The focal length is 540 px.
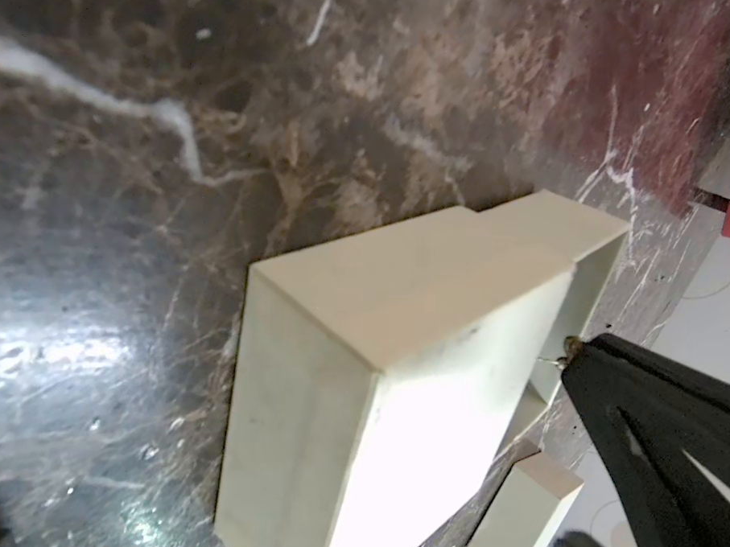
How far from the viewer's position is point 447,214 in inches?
6.13

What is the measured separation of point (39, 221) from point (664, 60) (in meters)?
0.26

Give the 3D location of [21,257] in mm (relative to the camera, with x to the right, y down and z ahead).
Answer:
(-50, -2, 71)

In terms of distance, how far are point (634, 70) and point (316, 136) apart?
0.571ft

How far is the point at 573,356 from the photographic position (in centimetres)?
18.2

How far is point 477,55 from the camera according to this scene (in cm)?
13.9

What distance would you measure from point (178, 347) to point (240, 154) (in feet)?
0.12

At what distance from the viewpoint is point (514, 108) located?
16.6 centimetres

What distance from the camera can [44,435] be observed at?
0.09 meters

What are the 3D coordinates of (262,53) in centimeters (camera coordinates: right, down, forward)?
(-1.8, -3.5, 8.8)

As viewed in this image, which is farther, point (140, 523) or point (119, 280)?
point (140, 523)

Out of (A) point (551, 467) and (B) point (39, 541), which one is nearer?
(B) point (39, 541)

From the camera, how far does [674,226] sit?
452mm

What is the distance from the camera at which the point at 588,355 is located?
0.17m

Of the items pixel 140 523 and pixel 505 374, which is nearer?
pixel 140 523

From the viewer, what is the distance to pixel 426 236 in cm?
14.0

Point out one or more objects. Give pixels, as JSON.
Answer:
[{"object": "small gold earring", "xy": [571, 345]}]

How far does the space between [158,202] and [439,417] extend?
0.07 metres
